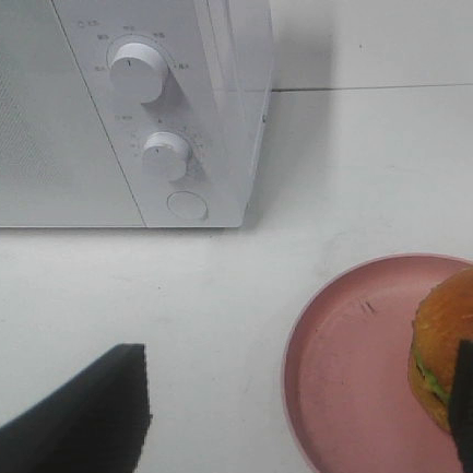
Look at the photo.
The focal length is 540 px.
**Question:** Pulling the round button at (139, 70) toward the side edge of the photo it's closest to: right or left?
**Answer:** Left.

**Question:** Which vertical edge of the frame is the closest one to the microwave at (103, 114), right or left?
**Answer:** Left.

